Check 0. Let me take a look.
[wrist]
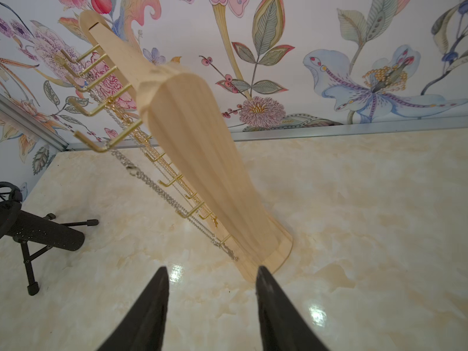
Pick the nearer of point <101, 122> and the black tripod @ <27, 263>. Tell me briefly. Going with the black tripod @ <27, 263>.
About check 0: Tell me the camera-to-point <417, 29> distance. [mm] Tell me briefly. Close to 260 millimeters.
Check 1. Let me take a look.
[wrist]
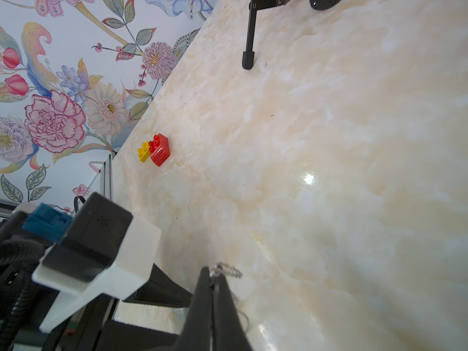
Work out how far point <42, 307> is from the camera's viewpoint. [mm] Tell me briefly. Estimated at 120 millimeters.
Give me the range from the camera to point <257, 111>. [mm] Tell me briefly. Roughly 240 millimeters from the viewpoint.
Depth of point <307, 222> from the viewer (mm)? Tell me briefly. The depth is 162 millimeters.
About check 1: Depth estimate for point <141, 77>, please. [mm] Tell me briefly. Estimated at 501 millimeters.
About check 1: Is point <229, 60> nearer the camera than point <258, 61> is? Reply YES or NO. NO.
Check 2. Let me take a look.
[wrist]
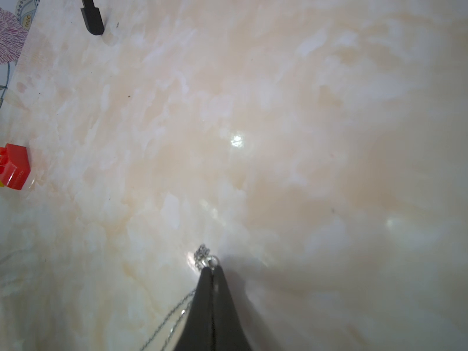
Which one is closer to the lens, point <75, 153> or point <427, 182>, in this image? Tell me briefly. Point <427, 182>, it seems.
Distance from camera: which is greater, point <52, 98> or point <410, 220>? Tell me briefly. The farther one is point <52, 98>.
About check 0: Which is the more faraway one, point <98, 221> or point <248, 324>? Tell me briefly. Probably point <98, 221>.
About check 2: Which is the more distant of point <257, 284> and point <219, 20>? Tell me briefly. Probably point <219, 20>.
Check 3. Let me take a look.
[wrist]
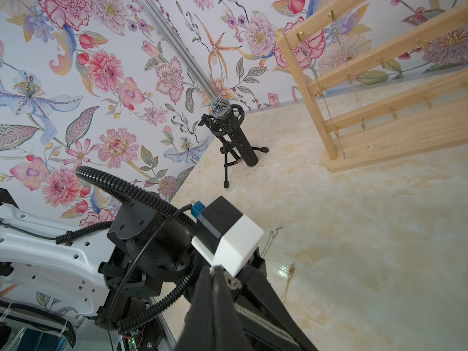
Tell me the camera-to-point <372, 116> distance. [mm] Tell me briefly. Close to 380 millimeters.
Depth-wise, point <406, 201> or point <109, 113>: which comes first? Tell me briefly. Point <406, 201> is closest.
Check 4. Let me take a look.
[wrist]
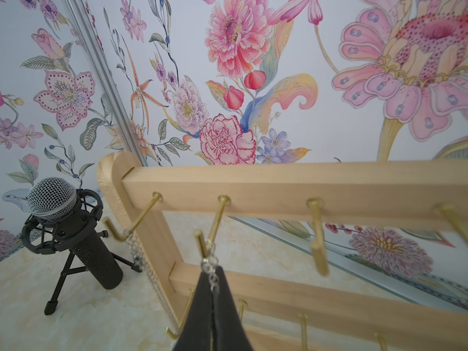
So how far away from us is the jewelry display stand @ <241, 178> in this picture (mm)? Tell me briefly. Somewhere near 92 millimeters.
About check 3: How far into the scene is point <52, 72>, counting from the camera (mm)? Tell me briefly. Its depth is about 549 millimeters.
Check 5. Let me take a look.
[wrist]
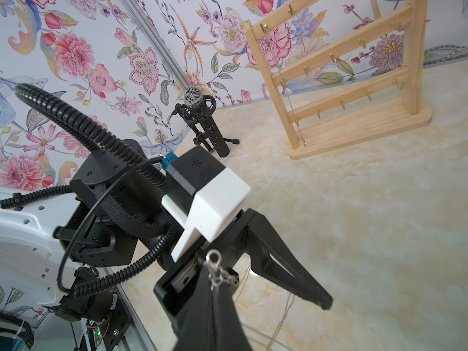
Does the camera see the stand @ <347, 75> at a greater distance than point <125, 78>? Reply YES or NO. NO.
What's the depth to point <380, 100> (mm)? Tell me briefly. That's 445 millimeters.
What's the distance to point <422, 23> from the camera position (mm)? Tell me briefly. Point <422, 23> sits about 300 millimeters away.
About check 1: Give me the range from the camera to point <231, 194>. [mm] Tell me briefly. Looks like 217 millimeters.
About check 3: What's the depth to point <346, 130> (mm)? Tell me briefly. Its depth is about 496 millimeters.
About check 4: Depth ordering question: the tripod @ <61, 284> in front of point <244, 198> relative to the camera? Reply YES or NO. NO.
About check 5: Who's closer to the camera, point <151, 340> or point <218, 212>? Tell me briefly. Point <218, 212> is closer.
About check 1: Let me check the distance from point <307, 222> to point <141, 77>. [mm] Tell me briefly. I get 540 millimeters.
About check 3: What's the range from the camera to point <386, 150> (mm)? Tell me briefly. Its depth is about 402 millimeters.
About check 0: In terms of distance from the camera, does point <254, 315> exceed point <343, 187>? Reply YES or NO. NO.
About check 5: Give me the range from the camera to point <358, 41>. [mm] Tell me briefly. Somewhere near 328 millimeters.
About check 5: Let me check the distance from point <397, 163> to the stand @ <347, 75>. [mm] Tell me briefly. Looks like 322 millimeters.
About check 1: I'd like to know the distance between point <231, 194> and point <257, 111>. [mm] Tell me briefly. Looks like 100 millimeters.
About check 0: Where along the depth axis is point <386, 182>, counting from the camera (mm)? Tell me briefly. It's about 307 millimeters away.
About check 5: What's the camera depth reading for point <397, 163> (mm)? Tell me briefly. Estimated at 363 millimeters.
